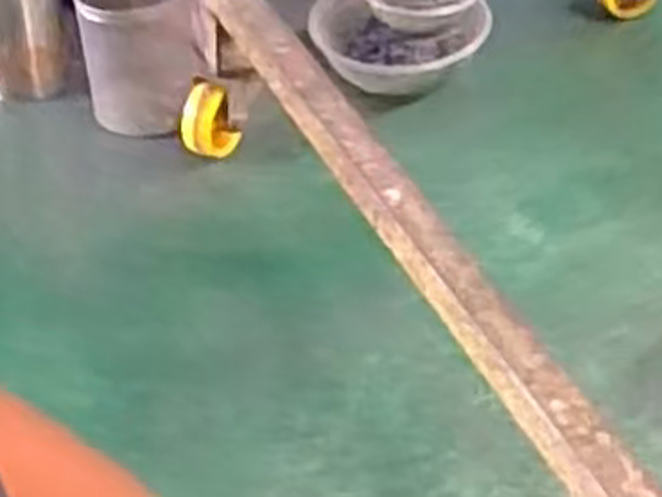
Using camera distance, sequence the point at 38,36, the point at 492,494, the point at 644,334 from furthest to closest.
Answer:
1. the point at 38,36
2. the point at 644,334
3. the point at 492,494

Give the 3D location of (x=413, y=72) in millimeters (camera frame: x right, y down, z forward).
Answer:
(76, -160, 1149)

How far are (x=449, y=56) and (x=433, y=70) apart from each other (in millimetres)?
20

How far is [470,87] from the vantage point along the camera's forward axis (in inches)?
46.96

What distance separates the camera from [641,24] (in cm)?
129.2

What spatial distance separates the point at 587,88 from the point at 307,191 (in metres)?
0.320

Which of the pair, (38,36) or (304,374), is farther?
(38,36)

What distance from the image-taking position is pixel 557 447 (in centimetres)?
67.4

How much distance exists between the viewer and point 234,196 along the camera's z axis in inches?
41.82

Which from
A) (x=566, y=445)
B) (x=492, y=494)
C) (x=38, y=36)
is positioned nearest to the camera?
(x=566, y=445)

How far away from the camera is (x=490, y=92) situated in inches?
46.94

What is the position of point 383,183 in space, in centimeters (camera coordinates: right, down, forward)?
(3.4, -4.2, 82.3)

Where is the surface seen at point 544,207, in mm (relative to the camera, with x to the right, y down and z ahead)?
(180, -35, 1068)

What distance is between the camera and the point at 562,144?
1.143 meters

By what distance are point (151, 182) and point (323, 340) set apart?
0.776 feet

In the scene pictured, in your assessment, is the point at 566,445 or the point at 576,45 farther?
the point at 576,45

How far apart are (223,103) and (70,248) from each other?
0.577ft

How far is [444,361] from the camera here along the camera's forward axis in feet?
3.079

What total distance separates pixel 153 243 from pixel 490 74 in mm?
384

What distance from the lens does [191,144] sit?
3.618 ft

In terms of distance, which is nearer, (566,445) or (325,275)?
(566,445)

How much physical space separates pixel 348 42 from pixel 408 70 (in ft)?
0.238

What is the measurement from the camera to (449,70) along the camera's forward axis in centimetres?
118.4
